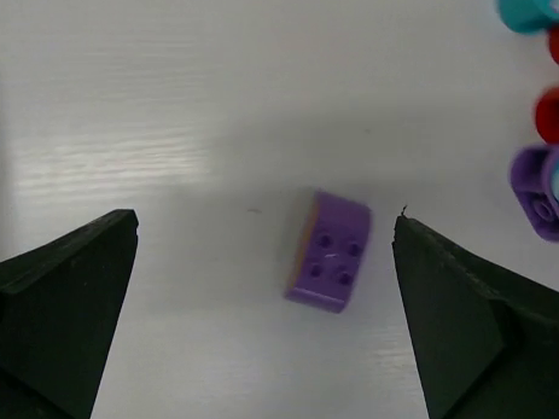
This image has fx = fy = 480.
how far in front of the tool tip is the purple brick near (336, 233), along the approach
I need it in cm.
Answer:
5.1 cm
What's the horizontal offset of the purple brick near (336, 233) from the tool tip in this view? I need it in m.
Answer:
0.034 m right
